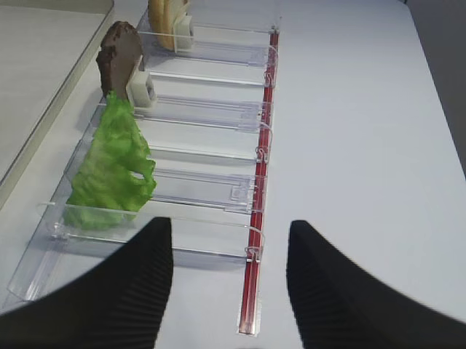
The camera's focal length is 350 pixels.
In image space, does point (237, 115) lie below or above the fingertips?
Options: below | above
above
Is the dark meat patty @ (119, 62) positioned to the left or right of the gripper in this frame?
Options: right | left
left
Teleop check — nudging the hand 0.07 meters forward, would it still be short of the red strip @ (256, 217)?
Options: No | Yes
Yes
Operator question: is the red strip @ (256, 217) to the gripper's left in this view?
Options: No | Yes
No
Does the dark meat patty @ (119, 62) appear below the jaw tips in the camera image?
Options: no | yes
no
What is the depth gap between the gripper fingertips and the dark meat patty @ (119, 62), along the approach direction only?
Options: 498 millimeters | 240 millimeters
240 millimeters
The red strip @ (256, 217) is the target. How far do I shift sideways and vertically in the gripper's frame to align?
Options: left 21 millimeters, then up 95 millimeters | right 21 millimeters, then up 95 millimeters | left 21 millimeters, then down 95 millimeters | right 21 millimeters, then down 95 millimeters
right 21 millimeters, then down 95 millimeters
